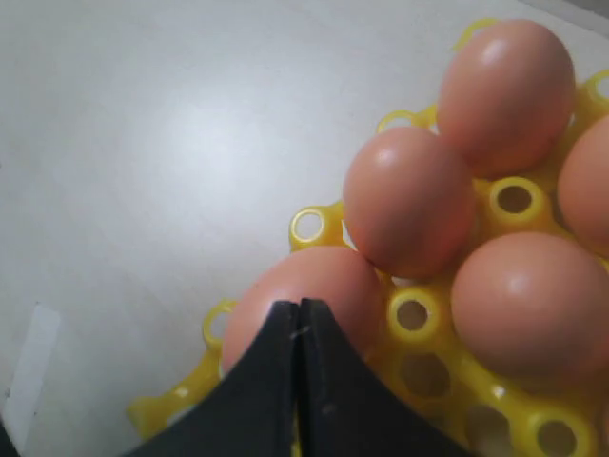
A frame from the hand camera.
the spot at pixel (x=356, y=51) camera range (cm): 24.7
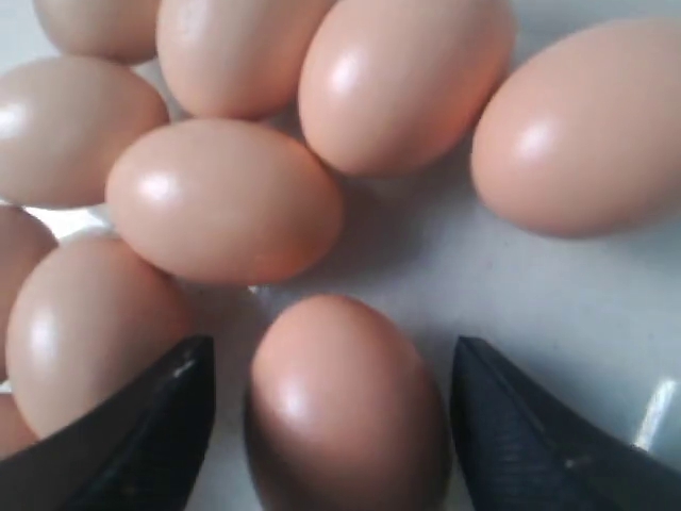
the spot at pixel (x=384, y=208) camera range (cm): 15.1
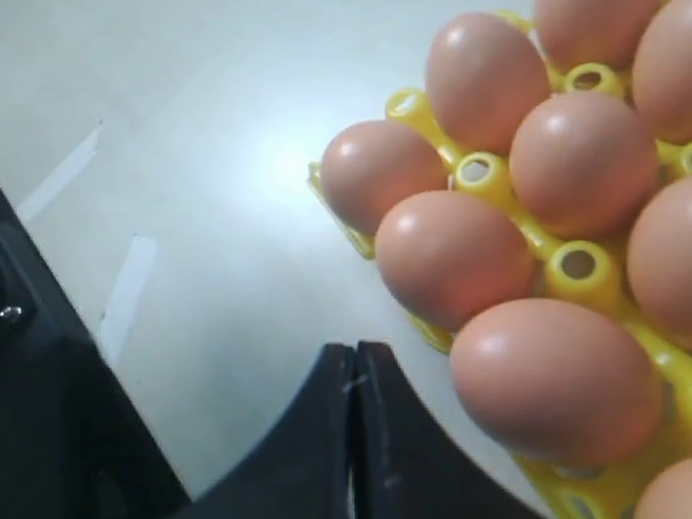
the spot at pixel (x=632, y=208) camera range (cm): 17.1
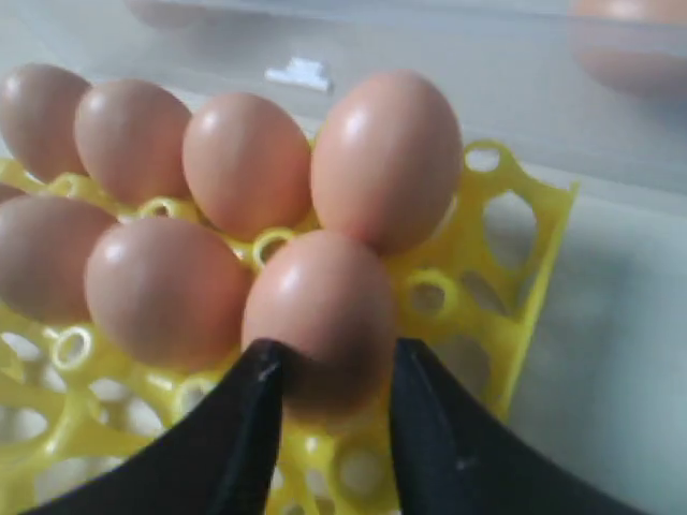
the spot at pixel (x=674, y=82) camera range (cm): 14.2
